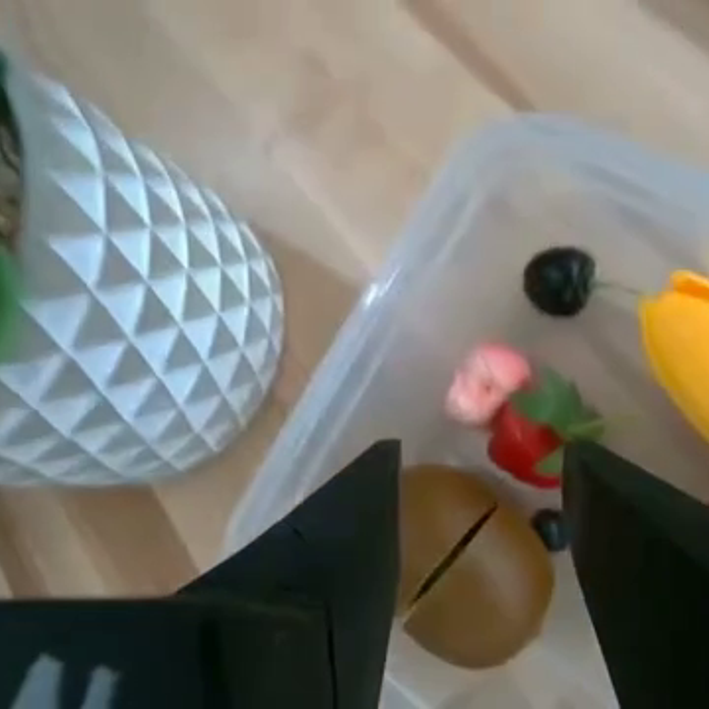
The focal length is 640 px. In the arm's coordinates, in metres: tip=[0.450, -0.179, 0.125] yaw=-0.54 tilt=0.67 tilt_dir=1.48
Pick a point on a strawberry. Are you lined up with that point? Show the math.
Strawberry: pixel (542, 420)
Spot straight below the gripper: (574, 487)
Offset right in the image ~ -0.005 m
Offset up in the image ~ 0.019 m
Image right, in the arm's axes = (cos(yaw), sin(yaw)) = (cos(-0.54), sin(-0.54)) = (0.858, -0.514)
Image up, in the arm's axes = (-sin(yaw), cos(yaw)) = (0.514, 0.858)
Move = offset right * image right + offset up * image up = -0.005 * (0.858, -0.514) + 0.019 * (0.514, 0.858) = (0.005, 0.019) m
Target = tip + move = (0.450, -0.179) + (0.005, 0.019) = (0.455, -0.160) m
Length of the move = sqrt(0.005**2 + 0.019**2) = 0.01965 m
Lined up (within 0.02 m)? 0.01965 < 0.02, so yes
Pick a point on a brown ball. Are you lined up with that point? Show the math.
Brown ball: pixel (477, 568)
Spot straight below the gripper: (574, 487)
Offset right in the image ~ -0.025 m
Offset up in the image ~ -0.025 m
Image right, in the arm's axes = (cos(yaw), sin(yaw)) = (cos(-0.54), sin(-0.54)) = (0.858, -0.514)
Image up, in the arm's axes = (-sin(yaw), cos(yaw)) = (0.514, 0.858)
Move = offset right * image right + offset up * image up = -0.025 * (0.858, -0.514) + (-0.025) * (0.514, 0.858) = (-0.034, -0.009) m
Target = tip + move = (0.450, -0.179) + (-0.034, -0.009) = (0.416, -0.188) m
Length of the move = sqrt((-0.034)**2 + (-0.009)**2) = 0.035 m
Lined up (within 0.02 m)? 0.035 >= 0.02, so no
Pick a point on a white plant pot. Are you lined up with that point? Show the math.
White plant pot: pixel (127, 390)
Spot straight below the gripper: (574, 487)
Offset right in the image ~ -0.121 m
Offset up in the image ~ 0.025 m
Image right, in the arm's axes = (cos(yaw), sin(yaw)) = (cos(-0.54), sin(-0.54)) = (0.858, -0.514)
Image up, in the arm's axes = (-sin(yaw), cos(yaw)) = (0.514, 0.858)
Move = offset right * image right + offset up * image up = -0.121 * (0.858, -0.514) + 0.025 * (0.514, 0.858) = (-0.091, 0.084) m
Target = tip + move = (0.450, -0.179) + (-0.091, 0.084) = (0.359, -0.095) m
Length of the move = sqrt((-0.091)**2 + 0.084**2) = 0.124 m
Lined up (within 0.02 m)? 0.124 >= 0.02, so no
